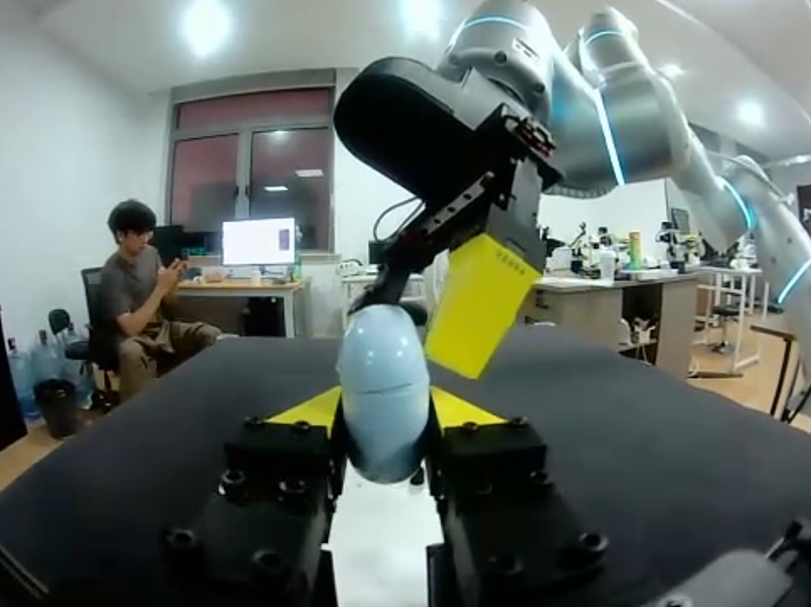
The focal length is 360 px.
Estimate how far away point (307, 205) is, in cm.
281.2
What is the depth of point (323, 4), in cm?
177.5
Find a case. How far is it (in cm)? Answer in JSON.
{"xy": [384, 392], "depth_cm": 9.2}
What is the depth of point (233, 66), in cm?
240.1
